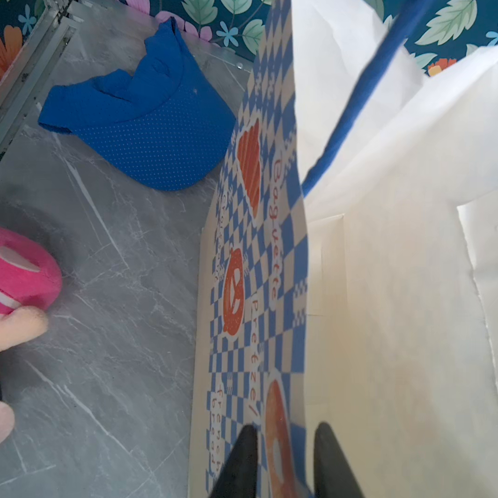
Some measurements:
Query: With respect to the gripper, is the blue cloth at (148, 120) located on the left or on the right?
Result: left
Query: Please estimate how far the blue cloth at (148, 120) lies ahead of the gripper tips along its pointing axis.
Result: approx. 31.2 cm
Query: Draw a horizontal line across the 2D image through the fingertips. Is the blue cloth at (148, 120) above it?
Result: yes
